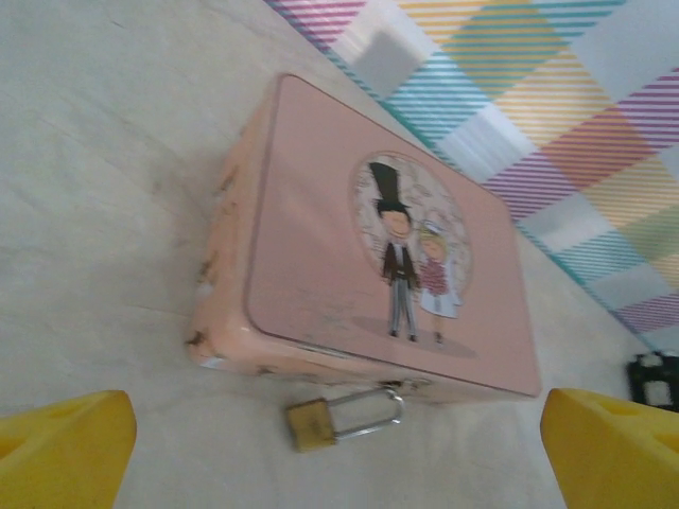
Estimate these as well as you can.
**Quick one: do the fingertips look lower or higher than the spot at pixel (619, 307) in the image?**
Lower

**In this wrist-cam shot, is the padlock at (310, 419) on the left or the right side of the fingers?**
Left

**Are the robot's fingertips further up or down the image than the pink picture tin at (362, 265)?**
Down

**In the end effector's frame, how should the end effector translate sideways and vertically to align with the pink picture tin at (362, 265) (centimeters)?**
Right: 1.6 centimeters, down: 4.0 centimeters

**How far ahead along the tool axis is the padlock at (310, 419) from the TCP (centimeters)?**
12.5 centimeters

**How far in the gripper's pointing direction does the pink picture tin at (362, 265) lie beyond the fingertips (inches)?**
5.9 inches

